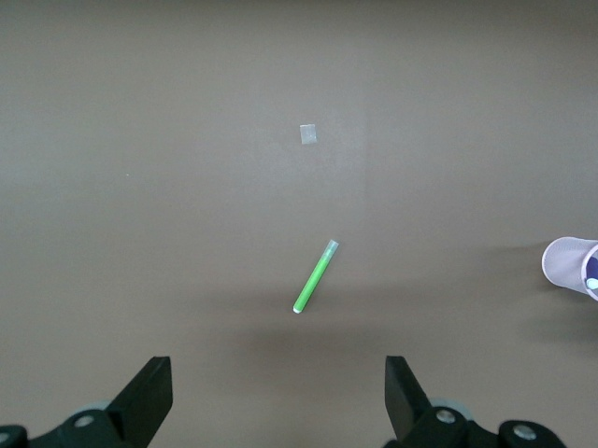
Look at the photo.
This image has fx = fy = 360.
In the photo, the green pen at x=315, y=276 is found to the right of the gripper.
Moving straight along its axis, the tool tip reaches the level of the green pen at x=315, y=276 after 412 millimeters.
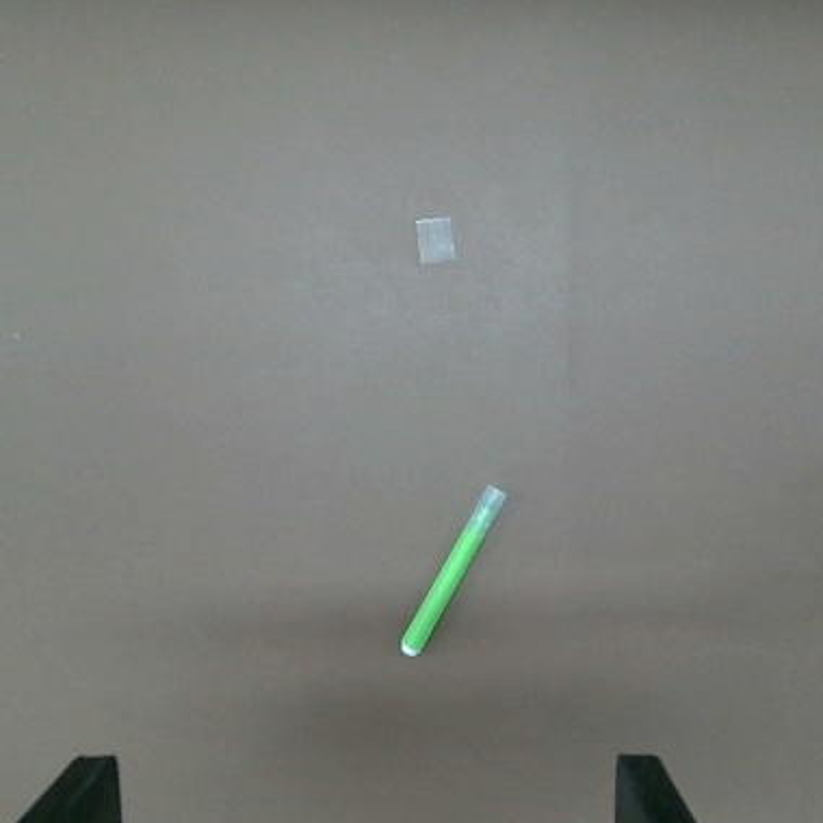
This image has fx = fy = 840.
In the photo, the green pen at x=455, y=572 is found to the right of the gripper.
Moving straight along its axis, the tool tip reaches the level of the green pen at x=455, y=572 after 412 millimeters.
